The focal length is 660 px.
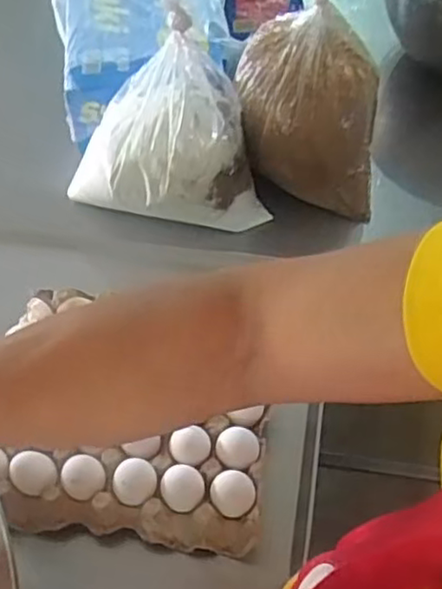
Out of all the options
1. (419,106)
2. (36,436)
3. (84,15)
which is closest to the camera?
(36,436)

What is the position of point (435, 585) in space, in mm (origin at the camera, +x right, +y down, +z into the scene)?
(86, 117, 254)

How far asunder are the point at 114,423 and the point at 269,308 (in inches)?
4.24

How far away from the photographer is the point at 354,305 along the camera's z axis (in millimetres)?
318

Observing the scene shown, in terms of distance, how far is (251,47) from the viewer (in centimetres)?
86.4

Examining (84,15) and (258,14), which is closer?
(84,15)

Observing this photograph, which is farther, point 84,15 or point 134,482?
point 84,15

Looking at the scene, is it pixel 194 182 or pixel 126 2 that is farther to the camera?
pixel 126 2

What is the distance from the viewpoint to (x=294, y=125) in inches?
33.18

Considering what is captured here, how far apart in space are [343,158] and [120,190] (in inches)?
11.38

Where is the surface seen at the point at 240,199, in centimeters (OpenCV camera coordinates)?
(2.4, -11.9, 88.1)

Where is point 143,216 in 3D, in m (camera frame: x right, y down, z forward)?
(-0.104, -0.100, 0.887)

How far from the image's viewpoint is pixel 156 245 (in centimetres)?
85.6

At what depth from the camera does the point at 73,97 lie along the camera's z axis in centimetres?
91.3

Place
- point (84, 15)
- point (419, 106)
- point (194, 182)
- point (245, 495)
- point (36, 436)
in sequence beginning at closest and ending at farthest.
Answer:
point (36, 436)
point (245, 495)
point (194, 182)
point (84, 15)
point (419, 106)

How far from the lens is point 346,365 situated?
321 millimetres

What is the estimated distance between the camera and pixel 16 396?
33.9 centimetres

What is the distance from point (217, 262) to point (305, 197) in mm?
163

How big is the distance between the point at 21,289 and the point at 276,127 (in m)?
0.380

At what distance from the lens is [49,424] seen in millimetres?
350

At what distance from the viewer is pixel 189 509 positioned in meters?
0.608

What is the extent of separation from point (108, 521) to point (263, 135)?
0.507m

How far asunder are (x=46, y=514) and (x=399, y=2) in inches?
36.16
